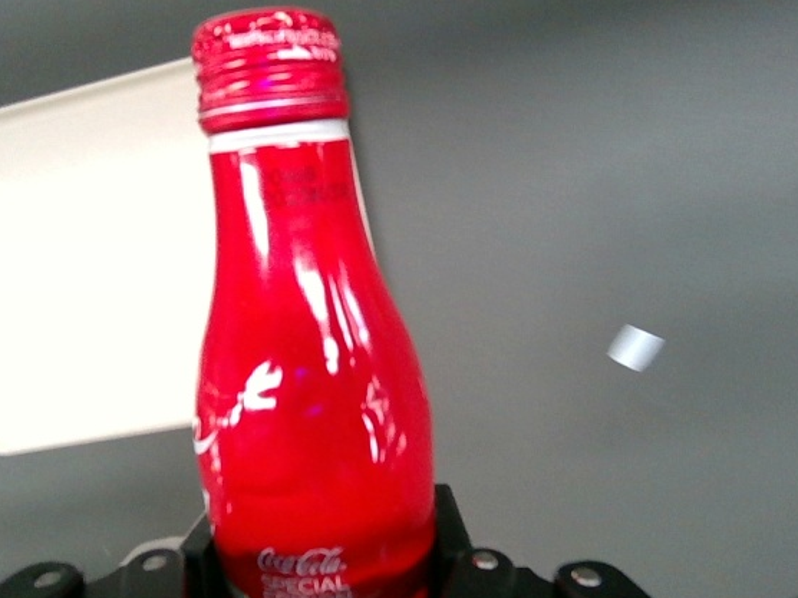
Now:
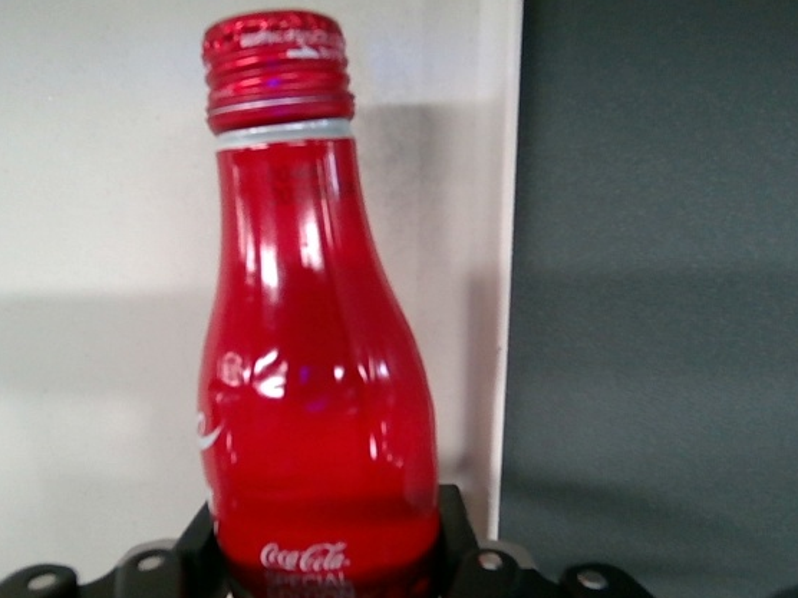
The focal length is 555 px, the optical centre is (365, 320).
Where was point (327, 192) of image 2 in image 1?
moved
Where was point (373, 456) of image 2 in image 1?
moved
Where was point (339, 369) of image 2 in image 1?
moved
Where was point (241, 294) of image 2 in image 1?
moved
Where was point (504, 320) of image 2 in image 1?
[362, 210]
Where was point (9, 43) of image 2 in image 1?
[141, 142]
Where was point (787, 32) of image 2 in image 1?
[443, 70]
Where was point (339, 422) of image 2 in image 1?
moved
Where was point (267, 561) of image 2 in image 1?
moved
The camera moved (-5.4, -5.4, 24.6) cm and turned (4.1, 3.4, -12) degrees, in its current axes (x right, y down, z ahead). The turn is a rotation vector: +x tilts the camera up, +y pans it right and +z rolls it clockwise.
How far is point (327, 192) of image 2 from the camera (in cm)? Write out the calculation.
In image 1: it moved, so can't triangulate
Estimated depth ≈ 10.6 cm
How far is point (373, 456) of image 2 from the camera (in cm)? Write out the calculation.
In image 1: it moved, so can't triangulate
Estimated depth ≈ 11.0 cm
